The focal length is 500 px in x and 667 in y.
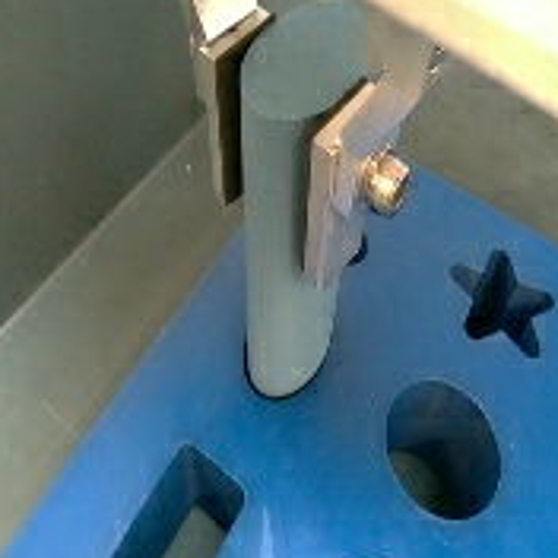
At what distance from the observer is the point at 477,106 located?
303mm

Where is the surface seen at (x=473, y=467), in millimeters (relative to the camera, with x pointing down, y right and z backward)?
(58, 79, -200)

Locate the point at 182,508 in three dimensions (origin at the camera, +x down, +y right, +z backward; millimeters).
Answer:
(72, -40, -201)

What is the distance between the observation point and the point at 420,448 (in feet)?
0.75

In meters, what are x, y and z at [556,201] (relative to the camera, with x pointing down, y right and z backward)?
(-0.033, 0.158, -0.289)

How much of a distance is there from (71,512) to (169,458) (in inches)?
1.39

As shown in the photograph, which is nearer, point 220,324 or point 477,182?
point 220,324

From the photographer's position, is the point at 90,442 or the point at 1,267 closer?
the point at 90,442

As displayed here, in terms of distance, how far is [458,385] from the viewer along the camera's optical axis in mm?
198

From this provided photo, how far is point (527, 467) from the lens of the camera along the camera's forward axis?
0.18m

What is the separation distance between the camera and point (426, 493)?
22.4cm

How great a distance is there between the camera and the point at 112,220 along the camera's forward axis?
295 mm

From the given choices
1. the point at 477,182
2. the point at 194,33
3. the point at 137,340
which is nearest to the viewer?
the point at 194,33

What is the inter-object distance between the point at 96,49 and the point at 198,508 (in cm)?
18.8

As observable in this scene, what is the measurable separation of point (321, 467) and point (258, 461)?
0.075ft

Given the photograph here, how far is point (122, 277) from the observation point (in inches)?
10.80

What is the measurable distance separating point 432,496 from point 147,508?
130 millimetres

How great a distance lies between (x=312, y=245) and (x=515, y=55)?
7.0 cm

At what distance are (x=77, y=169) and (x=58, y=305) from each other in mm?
58

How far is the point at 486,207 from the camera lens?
250 mm

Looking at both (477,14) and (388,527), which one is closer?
(477,14)

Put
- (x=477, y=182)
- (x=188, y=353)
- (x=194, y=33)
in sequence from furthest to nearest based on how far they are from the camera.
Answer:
(x=477, y=182) → (x=188, y=353) → (x=194, y=33)

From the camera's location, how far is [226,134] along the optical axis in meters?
0.14
